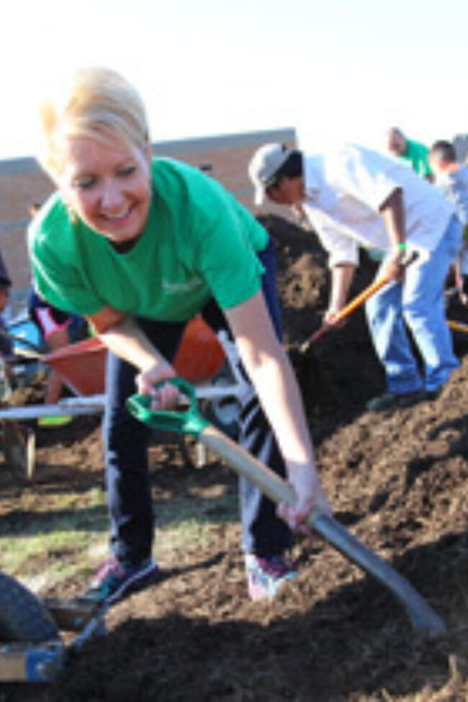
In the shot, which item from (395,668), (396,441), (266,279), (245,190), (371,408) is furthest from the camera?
(245,190)

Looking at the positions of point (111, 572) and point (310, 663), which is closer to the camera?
point (310, 663)

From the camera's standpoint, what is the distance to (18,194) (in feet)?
55.2

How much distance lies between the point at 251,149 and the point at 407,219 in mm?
15217

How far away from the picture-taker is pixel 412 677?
179 cm

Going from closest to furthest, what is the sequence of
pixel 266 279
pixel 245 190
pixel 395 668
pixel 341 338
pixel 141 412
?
pixel 395 668
pixel 141 412
pixel 266 279
pixel 341 338
pixel 245 190

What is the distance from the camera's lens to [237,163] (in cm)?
1916

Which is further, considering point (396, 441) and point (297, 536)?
point (396, 441)

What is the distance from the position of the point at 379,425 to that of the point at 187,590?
202cm

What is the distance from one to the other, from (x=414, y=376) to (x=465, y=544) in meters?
2.77

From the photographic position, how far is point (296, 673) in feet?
6.25

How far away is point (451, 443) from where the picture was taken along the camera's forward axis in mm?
3514

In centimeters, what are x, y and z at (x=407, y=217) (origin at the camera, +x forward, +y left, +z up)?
(472, -104, 80)

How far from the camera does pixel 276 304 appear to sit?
103 inches

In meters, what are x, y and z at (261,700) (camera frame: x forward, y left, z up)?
(1.80, -0.06, -0.80)

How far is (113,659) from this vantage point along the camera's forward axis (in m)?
2.04

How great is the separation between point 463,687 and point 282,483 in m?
0.62

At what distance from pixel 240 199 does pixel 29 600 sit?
17063 mm

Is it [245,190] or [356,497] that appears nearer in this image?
[356,497]

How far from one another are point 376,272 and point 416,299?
3.77m

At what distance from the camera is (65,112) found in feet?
5.82

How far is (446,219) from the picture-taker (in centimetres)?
477

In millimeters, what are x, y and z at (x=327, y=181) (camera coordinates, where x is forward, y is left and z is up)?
(4570, -545, 981)
